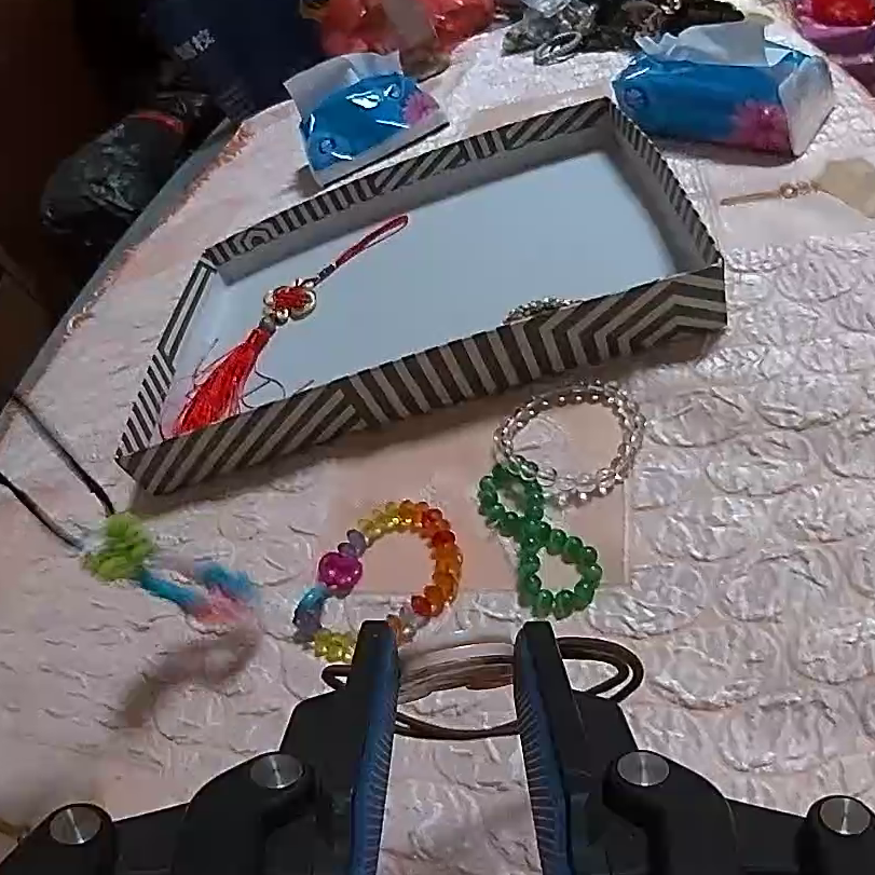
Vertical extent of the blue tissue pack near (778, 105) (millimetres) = 52
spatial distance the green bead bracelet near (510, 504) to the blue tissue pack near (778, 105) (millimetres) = 301
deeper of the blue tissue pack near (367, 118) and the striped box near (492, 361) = blue tissue pack
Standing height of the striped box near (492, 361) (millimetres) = 32
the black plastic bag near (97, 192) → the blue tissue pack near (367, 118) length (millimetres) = 593
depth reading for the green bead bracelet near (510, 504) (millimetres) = 271
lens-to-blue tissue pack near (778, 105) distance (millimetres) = 323
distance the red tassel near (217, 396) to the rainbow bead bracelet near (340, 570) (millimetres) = 169
